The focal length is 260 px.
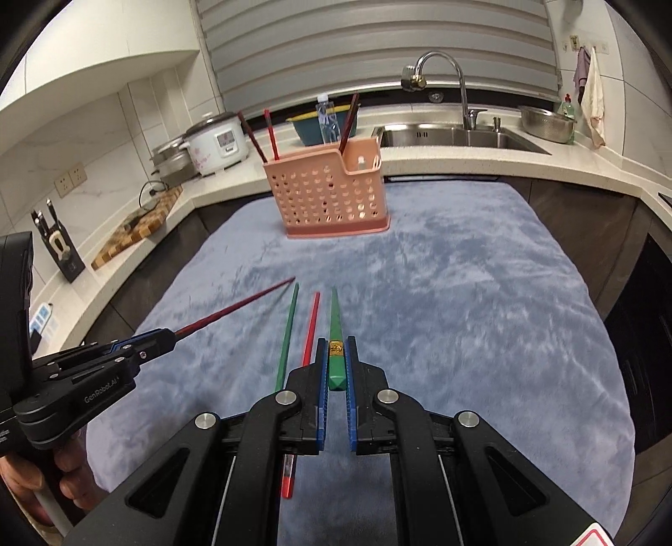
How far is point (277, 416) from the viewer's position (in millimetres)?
66

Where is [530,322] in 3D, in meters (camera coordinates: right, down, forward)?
(0.202, 0.042, 0.216)

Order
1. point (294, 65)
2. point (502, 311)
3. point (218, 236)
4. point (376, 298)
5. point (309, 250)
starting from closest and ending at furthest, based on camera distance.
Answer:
1. point (502, 311)
2. point (376, 298)
3. point (309, 250)
4. point (218, 236)
5. point (294, 65)

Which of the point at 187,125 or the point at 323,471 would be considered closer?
the point at 323,471

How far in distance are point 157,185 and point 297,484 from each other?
1404 mm

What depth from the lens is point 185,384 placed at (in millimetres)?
254

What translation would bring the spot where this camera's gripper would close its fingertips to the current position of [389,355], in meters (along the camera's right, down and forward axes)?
(0.048, 0.034, 0.109)

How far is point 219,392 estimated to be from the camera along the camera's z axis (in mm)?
242

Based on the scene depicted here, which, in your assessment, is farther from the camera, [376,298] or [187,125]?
[187,125]

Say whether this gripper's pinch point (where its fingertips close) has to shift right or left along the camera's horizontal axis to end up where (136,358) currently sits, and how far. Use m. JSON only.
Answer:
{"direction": "left", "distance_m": 0.126}

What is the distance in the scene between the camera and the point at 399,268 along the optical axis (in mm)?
328

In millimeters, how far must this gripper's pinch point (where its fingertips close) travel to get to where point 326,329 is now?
151

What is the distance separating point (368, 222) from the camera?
0.407 m

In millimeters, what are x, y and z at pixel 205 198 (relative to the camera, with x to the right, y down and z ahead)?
(-414, -263, 712)

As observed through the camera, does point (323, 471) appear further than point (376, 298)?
No

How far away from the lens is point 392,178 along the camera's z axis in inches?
22.86

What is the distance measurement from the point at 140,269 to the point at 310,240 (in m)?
0.498

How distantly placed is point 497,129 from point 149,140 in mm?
1589

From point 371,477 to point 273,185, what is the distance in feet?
1.370

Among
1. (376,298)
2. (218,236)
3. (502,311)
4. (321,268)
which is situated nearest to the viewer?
(502,311)

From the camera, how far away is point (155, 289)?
0.605 meters

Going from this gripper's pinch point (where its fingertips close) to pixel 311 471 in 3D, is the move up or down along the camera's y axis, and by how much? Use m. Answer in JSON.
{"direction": "down", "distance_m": 0.117}

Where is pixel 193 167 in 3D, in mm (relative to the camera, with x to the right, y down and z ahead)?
(-636, -507, 939)

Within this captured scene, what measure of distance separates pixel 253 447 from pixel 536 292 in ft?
1.036

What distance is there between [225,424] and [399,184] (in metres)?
0.582

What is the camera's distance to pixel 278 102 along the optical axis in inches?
39.20

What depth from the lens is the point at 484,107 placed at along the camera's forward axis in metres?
0.841
